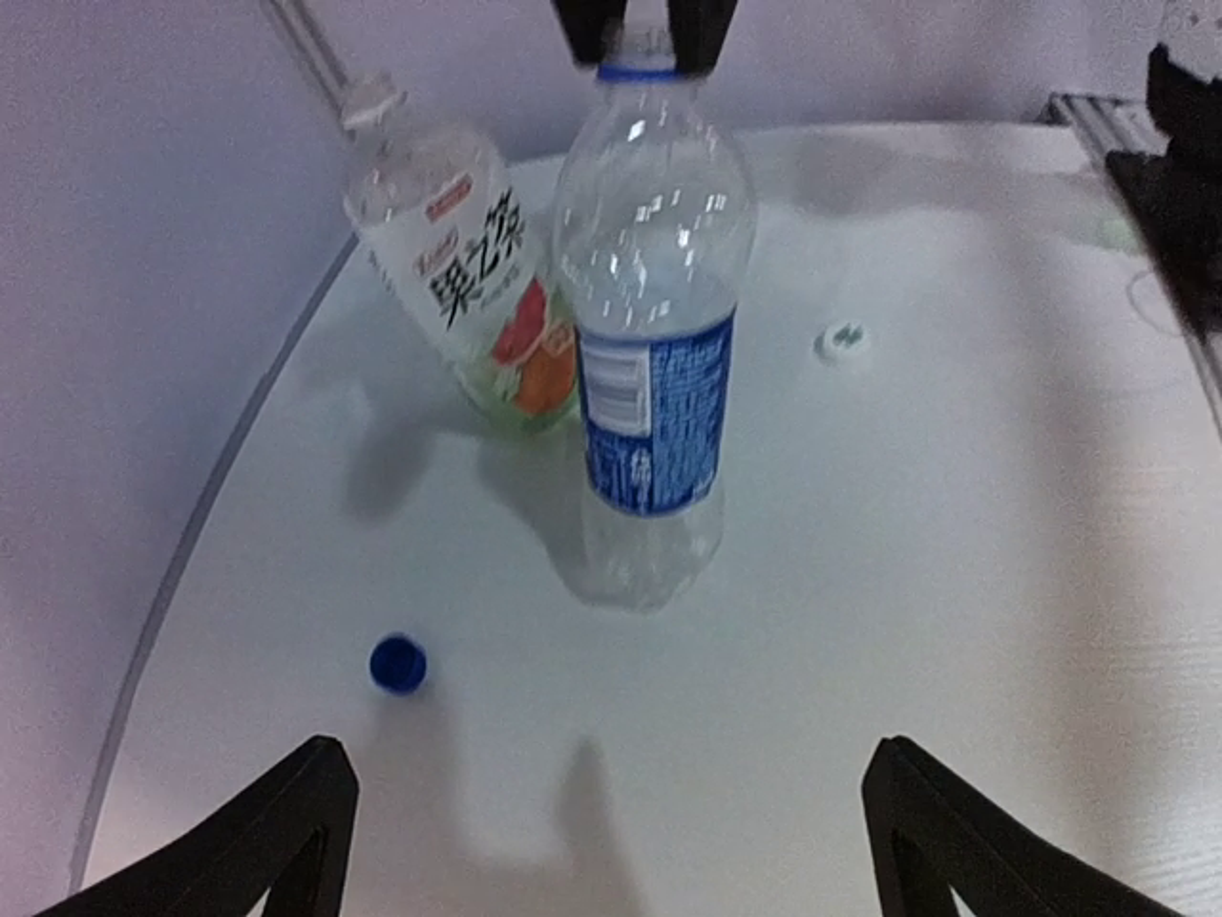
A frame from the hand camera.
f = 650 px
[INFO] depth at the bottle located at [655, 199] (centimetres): 18
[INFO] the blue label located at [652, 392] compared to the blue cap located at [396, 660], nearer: blue label
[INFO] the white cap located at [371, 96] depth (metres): 0.24
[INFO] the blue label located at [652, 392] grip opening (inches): 2
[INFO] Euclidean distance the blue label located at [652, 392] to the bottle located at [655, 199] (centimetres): 6
